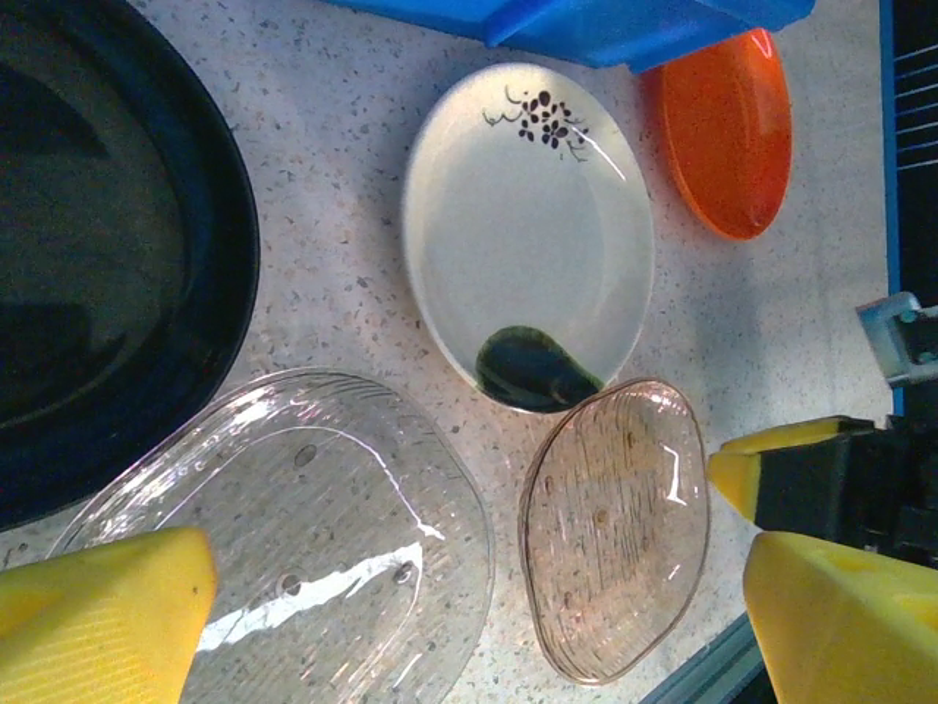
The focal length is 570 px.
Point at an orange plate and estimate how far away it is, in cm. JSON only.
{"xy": [726, 132], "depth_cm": 36.6}
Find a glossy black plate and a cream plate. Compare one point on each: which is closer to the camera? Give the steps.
Glossy black plate: pixel (103, 250), depth ≈ 16.1 cm
Cream plate: pixel (529, 235), depth ≈ 26.7 cm
Comparison: 16.1 < 26.7
Answer: glossy black plate
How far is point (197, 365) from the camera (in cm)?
16.7
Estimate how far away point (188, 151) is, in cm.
16.5
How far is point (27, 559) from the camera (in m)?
0.16
